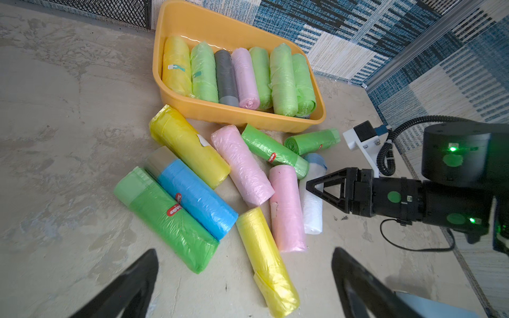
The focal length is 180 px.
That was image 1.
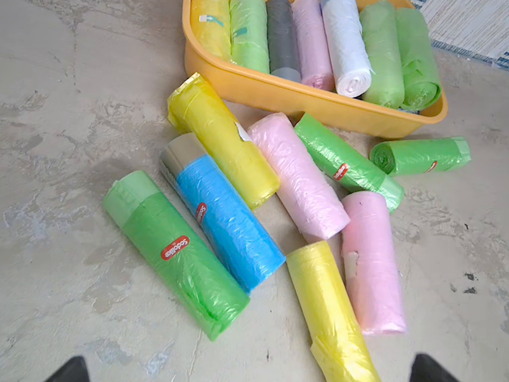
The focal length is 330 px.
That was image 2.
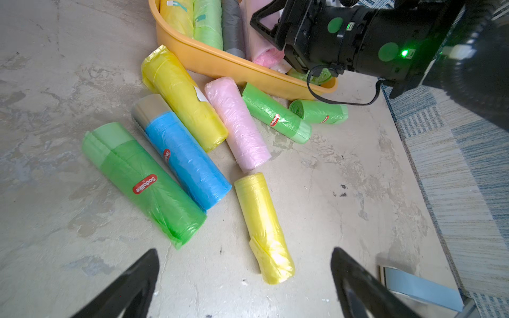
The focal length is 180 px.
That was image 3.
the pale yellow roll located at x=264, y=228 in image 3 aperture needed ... 4.3 centimeters
